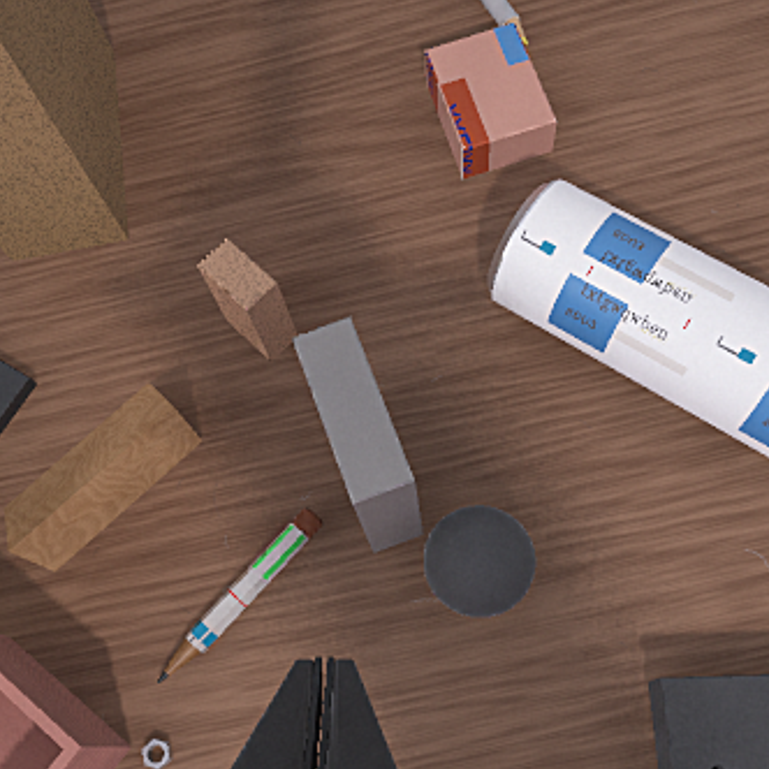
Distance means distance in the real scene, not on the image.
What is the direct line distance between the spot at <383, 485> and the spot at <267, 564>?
8.8 centimeters.

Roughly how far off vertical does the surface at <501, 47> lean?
90°.

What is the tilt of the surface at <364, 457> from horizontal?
0°.

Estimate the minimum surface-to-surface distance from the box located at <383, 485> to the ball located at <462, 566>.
0.5 centimeters.

